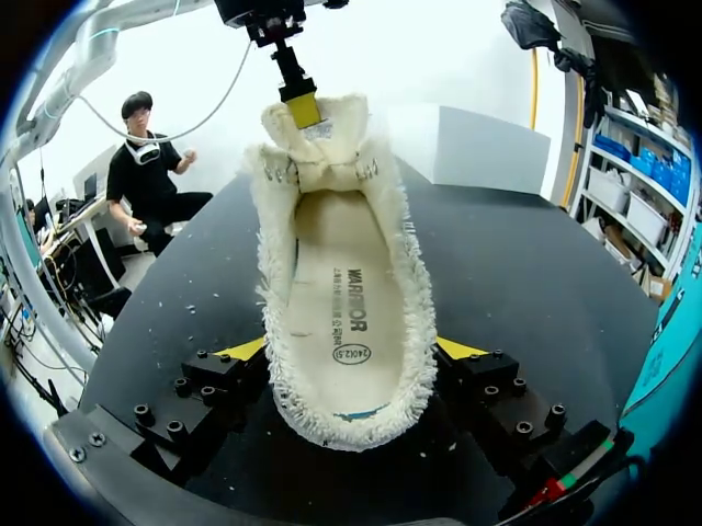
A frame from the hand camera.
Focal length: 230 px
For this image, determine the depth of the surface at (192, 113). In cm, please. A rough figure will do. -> 106 centimetres.
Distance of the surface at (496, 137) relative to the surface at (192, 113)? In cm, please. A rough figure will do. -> 174 centimetres.
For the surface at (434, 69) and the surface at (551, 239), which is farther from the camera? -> The surface at (434, 69).
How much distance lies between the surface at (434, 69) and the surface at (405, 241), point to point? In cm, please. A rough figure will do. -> 165 centimetres.
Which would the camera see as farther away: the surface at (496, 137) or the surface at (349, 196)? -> The surface at (496, 137).
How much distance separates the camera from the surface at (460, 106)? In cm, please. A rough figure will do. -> 122 centimetres.
